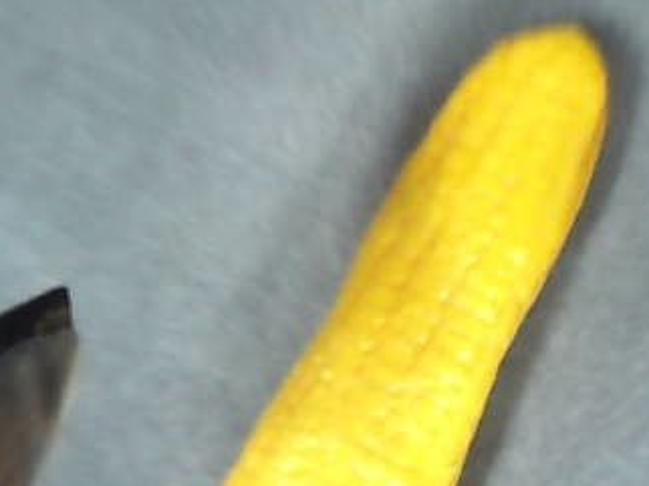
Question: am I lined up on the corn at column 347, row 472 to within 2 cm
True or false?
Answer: False

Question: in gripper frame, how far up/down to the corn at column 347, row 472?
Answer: Move the gripper 42 mm down.

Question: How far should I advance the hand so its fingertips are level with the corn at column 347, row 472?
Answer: About 14 mm, forward only.

